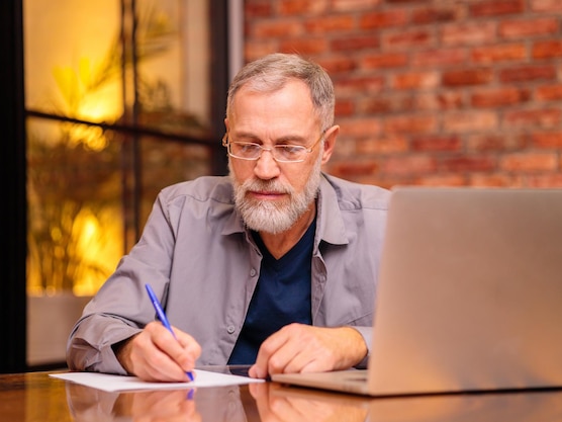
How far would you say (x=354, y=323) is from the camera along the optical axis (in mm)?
2091

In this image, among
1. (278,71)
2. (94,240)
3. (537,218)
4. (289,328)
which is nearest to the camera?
(537,218)

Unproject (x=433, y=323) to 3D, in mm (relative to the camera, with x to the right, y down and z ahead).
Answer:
(204, 151, 1261)

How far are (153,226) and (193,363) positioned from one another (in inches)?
26.7

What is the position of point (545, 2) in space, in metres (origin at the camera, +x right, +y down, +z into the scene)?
(1.04, -0.82, 3.71)

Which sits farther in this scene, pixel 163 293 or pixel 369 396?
pixel 163 293

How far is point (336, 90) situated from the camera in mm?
4066

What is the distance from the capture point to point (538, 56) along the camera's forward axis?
3.73 m

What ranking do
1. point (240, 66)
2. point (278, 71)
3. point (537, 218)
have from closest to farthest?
point (537, 218) < point (278, 71) < point (240, 66)

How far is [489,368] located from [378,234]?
2.75 ft

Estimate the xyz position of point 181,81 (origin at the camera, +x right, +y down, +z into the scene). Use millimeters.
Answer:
(-452, -588, 4271)

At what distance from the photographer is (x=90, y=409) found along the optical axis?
1.25 metres

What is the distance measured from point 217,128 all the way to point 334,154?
658mm

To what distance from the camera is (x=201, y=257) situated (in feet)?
6.86

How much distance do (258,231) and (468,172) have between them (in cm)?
193

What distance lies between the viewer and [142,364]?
1.52m

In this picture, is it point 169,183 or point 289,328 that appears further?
point 169,183

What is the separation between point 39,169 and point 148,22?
948 millimetres

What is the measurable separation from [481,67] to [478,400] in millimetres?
2703

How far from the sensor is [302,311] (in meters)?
2.07

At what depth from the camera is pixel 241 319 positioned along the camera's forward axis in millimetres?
2032

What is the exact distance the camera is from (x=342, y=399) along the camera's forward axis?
1312mm

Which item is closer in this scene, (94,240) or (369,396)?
(369,396)
